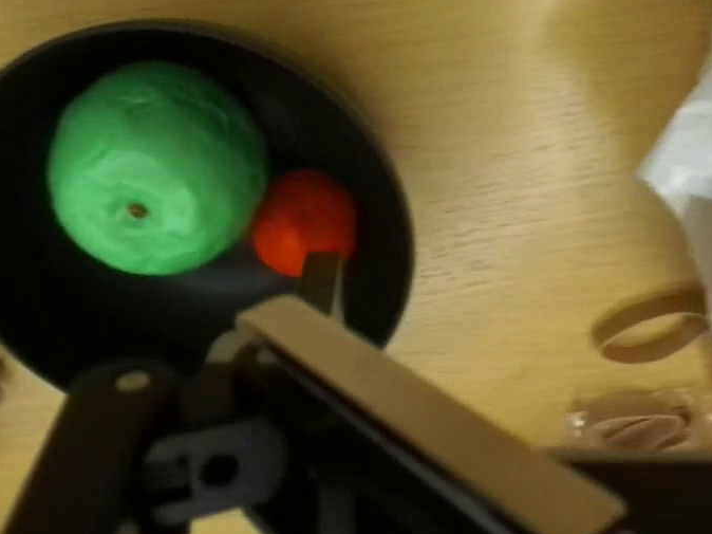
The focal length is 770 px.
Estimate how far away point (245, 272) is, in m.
0.355
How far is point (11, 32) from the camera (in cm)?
31.3
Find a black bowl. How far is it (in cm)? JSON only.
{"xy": [151, 315], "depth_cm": 34.6}
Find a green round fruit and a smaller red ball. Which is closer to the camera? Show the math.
Green round fruit: at (151, 177), depth ~ 26.3 cm
Smaller red ball: at (306, 214), depth ~ 29.7 cm
Depths: 26.3 < 29.7
Closer: green round fruit
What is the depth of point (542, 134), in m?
0.332
